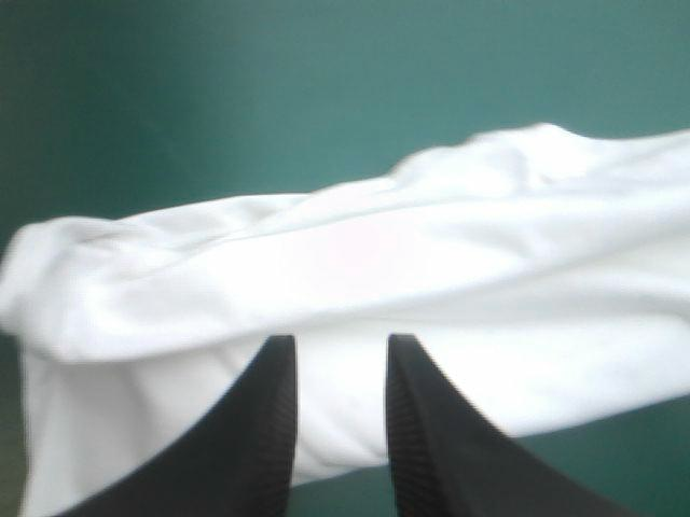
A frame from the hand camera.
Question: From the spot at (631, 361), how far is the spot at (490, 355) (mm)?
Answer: 73 mm

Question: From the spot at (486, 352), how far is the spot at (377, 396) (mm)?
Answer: 58 mm

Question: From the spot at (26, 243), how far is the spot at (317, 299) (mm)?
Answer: 134 mm

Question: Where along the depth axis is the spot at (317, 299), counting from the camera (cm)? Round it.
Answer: 25 cm

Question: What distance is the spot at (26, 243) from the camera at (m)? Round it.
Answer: 0.24 m

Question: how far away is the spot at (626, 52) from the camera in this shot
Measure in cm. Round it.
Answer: 30 cm

